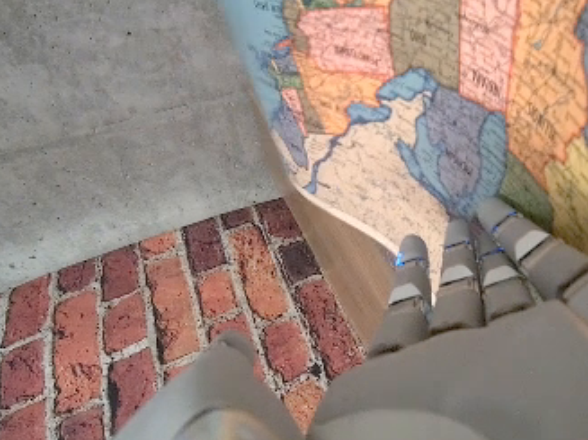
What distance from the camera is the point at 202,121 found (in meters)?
0.812

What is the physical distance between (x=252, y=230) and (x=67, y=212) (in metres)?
0.315

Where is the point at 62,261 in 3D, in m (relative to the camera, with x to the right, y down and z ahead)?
(-0.391, 0.070, 0.820)

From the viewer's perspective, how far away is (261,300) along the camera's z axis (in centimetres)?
69.2

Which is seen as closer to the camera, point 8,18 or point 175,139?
point 8,18

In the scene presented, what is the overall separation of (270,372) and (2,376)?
0.370 m

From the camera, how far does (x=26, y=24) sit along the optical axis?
65.6 centimetres

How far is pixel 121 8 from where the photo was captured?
26.71 inches

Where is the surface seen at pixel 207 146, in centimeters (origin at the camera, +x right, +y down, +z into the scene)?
(-15.4, -12.9, 84.4)

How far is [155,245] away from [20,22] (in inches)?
13.63

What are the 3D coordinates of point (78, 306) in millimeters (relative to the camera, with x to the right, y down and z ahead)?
(-331, 130, 737)

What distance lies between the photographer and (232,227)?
82.0 centimetres

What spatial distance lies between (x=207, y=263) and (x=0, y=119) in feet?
1.118

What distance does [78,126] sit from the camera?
0.750 meters

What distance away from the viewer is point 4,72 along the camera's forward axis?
2.232ft

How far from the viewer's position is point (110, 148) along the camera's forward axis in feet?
2.580

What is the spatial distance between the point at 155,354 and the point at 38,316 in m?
0.208

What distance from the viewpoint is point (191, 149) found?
838 millimetres
